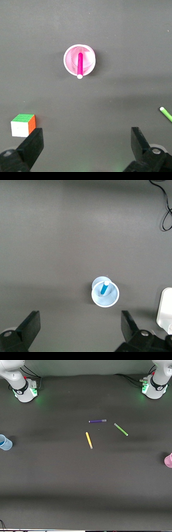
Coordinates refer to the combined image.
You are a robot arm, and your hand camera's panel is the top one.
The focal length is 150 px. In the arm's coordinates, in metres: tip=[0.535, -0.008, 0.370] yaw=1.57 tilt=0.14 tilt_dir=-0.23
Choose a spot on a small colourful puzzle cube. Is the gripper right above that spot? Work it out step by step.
Small colourful puzzle cube: pixel (23, 124)
Where the gripper would land: (97, 74)
Gap right in the image: about -0.261 m
Gap up in the image: about -0.164 m
Image right, in the arm's axes = (cos(yaw), sin(yaw)) = (cos(1.57), sin(1.57)) = (0.001, 1.000)
Image up, in the arm's axes = (-sin(yaw), cos(yaw)) = (-1.000, 0.001)
Move = gap right * image right + gap up * image up = -0.261 * (0.001, 1.000) + (-0.164) * (-1.000, 0.001) = (0.164, -0.261) m
Goal = tip + move = (0.535, -0.008) + (0.164, -0.261) = (0.699, -0.269) m
Distance to move = sqrt(0.164^2 + (-0.261)^2) = 0.308 m
Lined up (within 0.02 m)? 0.308 >= 0.02, so no
